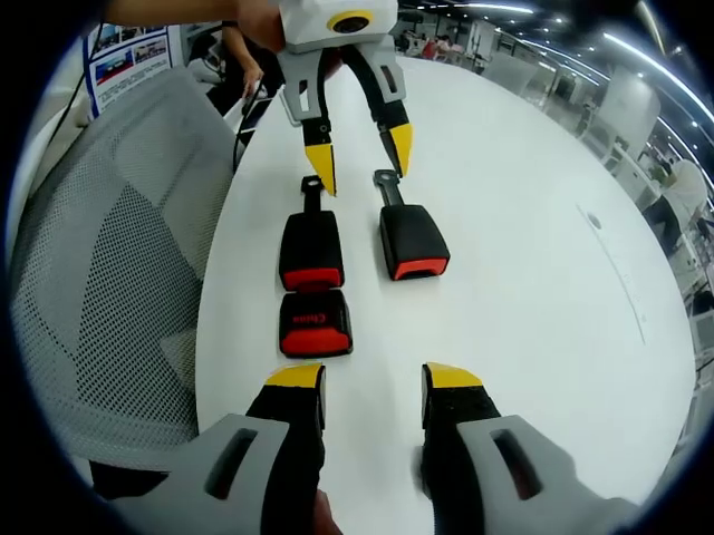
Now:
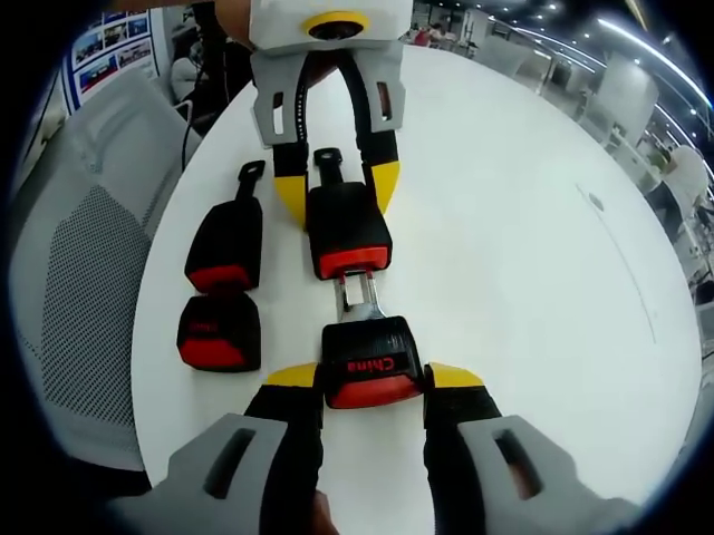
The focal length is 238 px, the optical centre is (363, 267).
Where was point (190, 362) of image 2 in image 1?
[289, 351]
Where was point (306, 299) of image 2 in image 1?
[382, 294]
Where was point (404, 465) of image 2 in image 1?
hidden
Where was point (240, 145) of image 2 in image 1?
[285, 156]
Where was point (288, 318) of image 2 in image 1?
[369, 310]
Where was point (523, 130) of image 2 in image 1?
[529, 149]
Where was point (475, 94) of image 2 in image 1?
[485, 112]
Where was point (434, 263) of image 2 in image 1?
[471, 267]
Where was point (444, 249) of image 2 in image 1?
[477, 256]
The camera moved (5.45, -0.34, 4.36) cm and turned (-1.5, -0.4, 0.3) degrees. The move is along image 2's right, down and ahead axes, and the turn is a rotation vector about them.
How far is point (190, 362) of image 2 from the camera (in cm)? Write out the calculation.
In image 1: (289, 351)
Lens distortion: too large to triangulate
Depth by eye ≈ 10.6 cm
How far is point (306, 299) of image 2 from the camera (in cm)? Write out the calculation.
In image 1: (382, 294)
Lens distortion: small
Corrected for the turn = (382, 294) rotated by (1.5, 0.4, -0.3) degrees = (384, 288)
Parallax in x = 384 − 306 = 78 px
Pixels from centre = 384 − 363 = 21 px
Depth = (focal length × move right − pixels from centre × move ahead) / parallax = (238 × 5.45 − 21 × 4.36) / 78 = (1297.1 − 91.56) / 78 = 1205.54 / 78 = 15.5 cm
